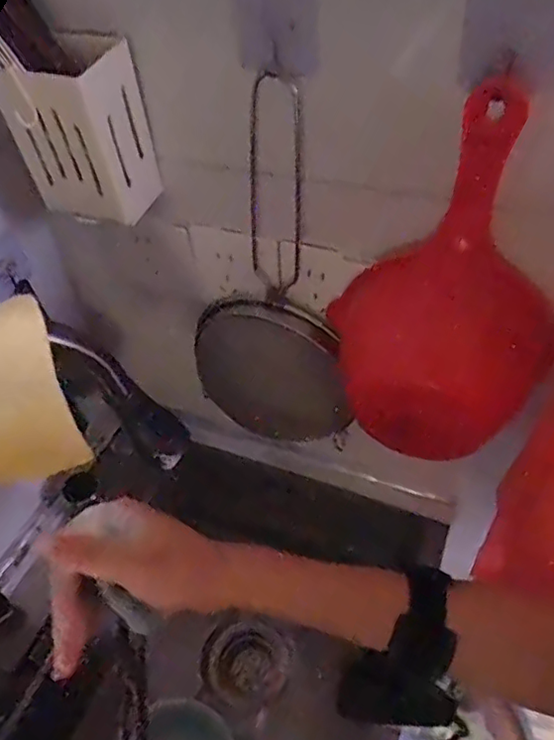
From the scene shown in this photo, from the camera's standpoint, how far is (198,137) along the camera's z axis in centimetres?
46.7

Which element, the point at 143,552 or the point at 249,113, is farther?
the point at 249,113

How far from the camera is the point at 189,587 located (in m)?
0.35

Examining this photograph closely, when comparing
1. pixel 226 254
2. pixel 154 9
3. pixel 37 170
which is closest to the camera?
pixel 154 9

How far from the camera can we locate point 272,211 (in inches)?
19.38

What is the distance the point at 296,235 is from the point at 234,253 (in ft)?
0.21

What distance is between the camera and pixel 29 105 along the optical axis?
0.42 m

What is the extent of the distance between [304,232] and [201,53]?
0.15 m

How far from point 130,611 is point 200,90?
1.173ft

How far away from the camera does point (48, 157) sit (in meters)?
0.46

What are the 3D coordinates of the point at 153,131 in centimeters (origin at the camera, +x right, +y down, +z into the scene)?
(-9.9, -19.1, 47.6)

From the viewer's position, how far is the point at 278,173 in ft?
1.52

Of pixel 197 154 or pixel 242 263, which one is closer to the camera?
pixel 197 154

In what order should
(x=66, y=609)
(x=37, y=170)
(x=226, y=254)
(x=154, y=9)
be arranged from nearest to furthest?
(x=66, y=609) → (x=154, y=9) → (x=37, y=170) → (x=226, y=254)

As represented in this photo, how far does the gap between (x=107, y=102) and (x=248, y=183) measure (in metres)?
0.12

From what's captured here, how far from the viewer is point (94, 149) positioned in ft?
1.43

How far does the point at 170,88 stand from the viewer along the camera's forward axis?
0.44 metres

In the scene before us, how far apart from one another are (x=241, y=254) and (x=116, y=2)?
0.685ft

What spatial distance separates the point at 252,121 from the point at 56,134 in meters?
0.14

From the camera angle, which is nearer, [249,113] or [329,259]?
[249,113]

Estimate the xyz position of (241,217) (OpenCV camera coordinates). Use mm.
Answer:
(-30, -129, 507)

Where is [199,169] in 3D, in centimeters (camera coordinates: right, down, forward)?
(-6.3, -16.4, 48.7)

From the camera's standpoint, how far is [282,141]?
0.44 m
